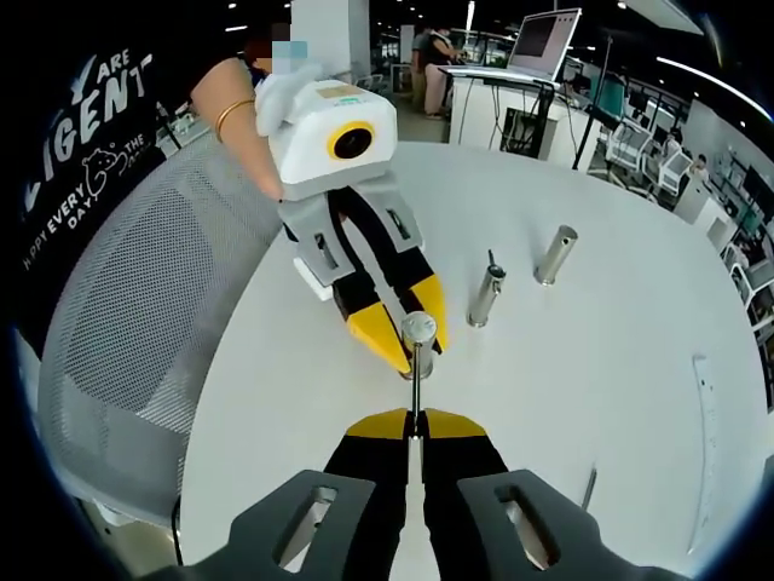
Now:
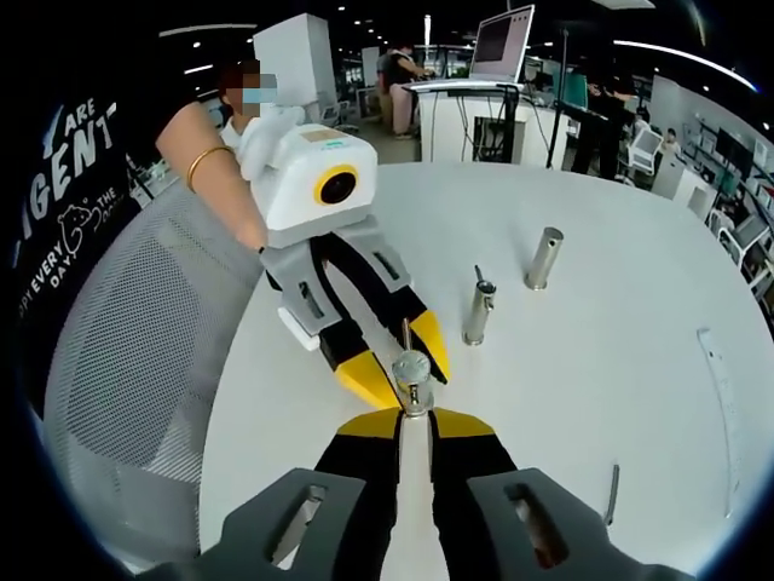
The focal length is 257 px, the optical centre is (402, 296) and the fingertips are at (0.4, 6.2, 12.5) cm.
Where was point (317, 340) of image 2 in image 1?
[330, 290]
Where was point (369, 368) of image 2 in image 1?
[378, 321]
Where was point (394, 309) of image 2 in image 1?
[401, 270]
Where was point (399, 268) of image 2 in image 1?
[411, 227]
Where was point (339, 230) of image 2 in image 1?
[355, 185]
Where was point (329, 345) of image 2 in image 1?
[341, 296]
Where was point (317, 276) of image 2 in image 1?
[333, 228]
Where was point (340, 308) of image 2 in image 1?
[354, 260]
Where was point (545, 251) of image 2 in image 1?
[558, 248]
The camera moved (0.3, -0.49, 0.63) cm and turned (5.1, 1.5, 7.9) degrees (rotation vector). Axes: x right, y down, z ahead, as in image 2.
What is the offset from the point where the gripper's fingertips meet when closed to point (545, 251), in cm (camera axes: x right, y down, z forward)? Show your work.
Same point in image 1: (558, 248)
Lens distortion: too large to triangulate
Estimated depth ≈ 19.7 cm
Right of the camera ≈ 12.5 cm
Down from the camera ≈ -4.0 cm
From the fingertips = (right, down, depth) − fingertips = (12.5, -4.0, 19.7) − (0.4, 6.2, 12.5) = (12.1, -10.2, 7.2) cm
Is that point where the fingertips would close? no
